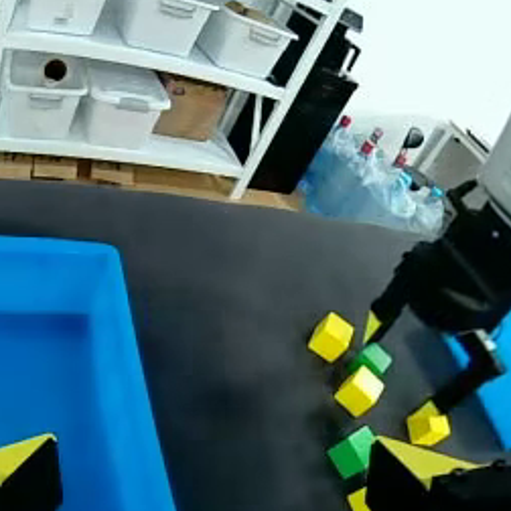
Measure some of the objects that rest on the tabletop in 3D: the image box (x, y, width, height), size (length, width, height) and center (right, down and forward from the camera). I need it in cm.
- green cube: [328, 426, 47, 53]; [3.3, 3.0, 3.0]; [8.4, 16.3, 32.0] cm

